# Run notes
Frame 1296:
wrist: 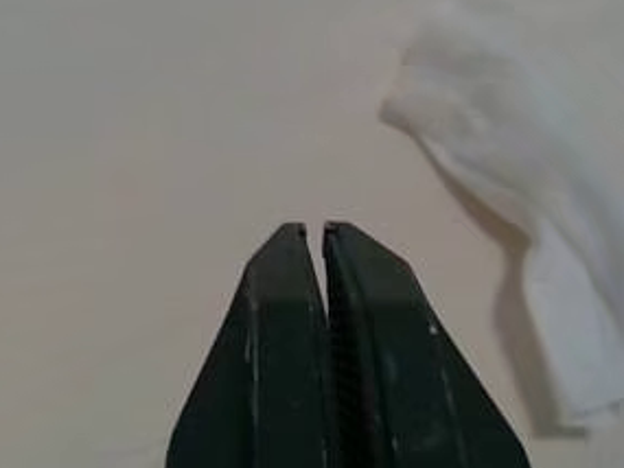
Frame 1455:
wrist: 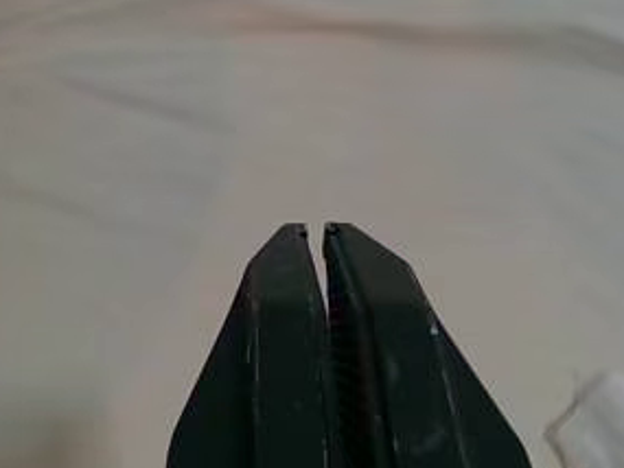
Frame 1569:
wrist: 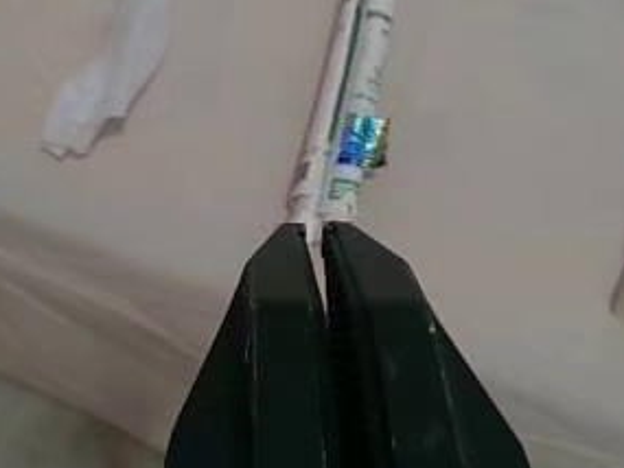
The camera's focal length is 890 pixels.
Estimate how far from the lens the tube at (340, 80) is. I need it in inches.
11
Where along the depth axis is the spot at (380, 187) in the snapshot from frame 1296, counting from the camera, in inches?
8
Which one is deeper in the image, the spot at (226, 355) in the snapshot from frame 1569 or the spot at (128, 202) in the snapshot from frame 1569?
spot at (128, 202) in the snapshot from frame 1569
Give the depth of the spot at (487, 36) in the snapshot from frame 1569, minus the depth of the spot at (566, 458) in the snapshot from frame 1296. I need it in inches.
6
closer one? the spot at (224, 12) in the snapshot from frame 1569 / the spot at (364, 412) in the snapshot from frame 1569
spot at (364, 412) in the snapshot from frame 1569
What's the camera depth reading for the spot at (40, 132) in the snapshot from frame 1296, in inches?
9
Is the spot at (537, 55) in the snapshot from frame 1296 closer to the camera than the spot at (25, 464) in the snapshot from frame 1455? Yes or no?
Yes.
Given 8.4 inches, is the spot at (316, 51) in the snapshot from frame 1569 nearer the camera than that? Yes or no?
No.
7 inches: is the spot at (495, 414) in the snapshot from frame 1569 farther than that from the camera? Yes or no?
No.
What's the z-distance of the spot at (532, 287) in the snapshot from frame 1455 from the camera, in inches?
13
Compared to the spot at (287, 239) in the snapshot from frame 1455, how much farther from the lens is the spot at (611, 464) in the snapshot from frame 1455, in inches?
8
